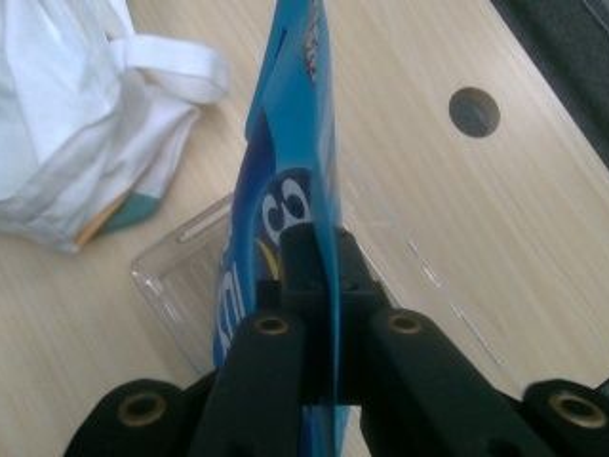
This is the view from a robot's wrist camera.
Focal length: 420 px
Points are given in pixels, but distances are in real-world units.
how far the point at [58, 393] from the point at [364, 65] Answer: 358 mm.
Need to know how much deeper the point at [451, 198] is than the point at [0, 278]. Answer: 78 mm.
Along the viewing direction, how far away is the point at [364, 65]? Answer: 370 mm.
distance from camera to the point at [58, 393]? Answer: 280 mm.
Let me know the depth of the point at [600, 278]. Answer: 376 mm.
Camera-to-point at [345, 166] range? Answer: 352 mm.
